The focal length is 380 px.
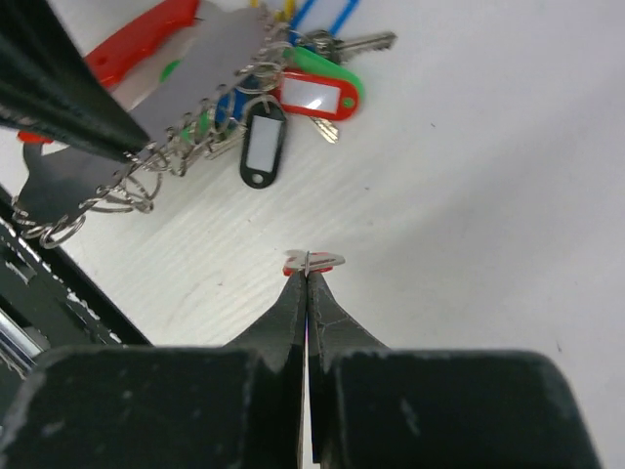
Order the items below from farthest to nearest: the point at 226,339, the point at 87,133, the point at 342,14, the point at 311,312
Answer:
the point at 226,339 > the point at 342,14 > the point at 87,133 > the point at 311,312

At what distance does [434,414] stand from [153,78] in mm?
230

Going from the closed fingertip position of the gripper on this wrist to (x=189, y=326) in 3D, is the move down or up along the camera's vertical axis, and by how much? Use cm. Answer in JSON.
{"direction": "down", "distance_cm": 4.2}

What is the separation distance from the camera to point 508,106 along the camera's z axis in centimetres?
20.6

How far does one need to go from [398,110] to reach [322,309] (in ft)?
0.48

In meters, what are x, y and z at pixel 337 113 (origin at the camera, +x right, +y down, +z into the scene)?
(0.014, -0.066, 0.206)

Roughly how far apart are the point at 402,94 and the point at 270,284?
0.13 m

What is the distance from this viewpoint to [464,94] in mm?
206

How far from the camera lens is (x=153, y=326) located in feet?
0.81

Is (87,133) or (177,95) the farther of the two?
(177,95)

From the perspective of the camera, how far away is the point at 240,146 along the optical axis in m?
0.22

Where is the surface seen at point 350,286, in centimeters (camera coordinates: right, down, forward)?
(2.3, 3.1, 23.4)

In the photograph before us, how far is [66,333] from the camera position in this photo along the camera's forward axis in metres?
0.25

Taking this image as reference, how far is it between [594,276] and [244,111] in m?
0.22

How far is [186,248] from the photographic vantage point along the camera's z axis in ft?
0.77

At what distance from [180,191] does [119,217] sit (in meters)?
0.04

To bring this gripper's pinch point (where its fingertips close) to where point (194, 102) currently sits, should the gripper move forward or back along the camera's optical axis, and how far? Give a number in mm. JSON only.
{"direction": "forward", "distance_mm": 19}

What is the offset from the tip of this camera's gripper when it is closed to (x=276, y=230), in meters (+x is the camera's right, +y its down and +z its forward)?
(-0.019, -0.020, 0.079)

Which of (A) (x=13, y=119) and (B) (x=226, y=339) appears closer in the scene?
(A) (x=13, y=119)

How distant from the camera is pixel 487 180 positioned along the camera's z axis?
0.707 feet

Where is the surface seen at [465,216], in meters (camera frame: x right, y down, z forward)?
(0.089, -0.011, 0.221)

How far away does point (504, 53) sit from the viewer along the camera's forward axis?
0.659 feet

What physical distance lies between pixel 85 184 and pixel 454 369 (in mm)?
179

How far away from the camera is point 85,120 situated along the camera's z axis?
13.1cm

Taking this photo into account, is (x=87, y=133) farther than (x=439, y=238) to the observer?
No

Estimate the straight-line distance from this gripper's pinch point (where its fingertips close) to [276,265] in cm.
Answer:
8.6

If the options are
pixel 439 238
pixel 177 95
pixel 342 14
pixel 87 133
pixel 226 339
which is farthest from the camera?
pixel 226 339
